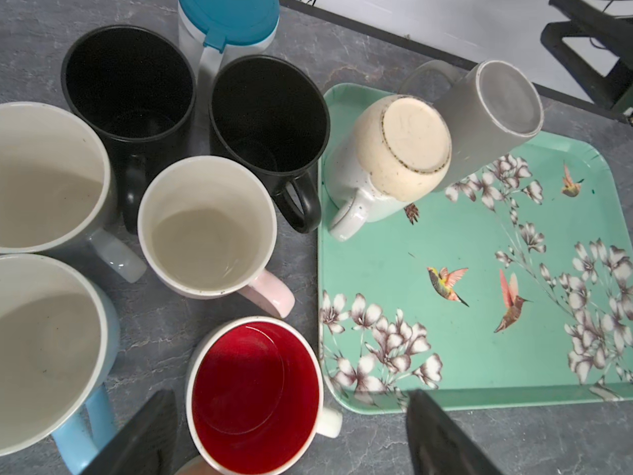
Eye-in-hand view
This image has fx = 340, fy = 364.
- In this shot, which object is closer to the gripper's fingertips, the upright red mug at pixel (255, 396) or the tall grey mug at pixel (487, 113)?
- The upright red mug
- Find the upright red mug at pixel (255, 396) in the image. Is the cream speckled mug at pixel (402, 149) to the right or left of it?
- Right
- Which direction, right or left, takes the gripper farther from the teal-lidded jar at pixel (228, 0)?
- Right
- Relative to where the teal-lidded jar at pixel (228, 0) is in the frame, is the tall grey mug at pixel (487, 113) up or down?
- Down
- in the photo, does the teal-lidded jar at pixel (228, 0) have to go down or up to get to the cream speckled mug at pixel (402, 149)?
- Down
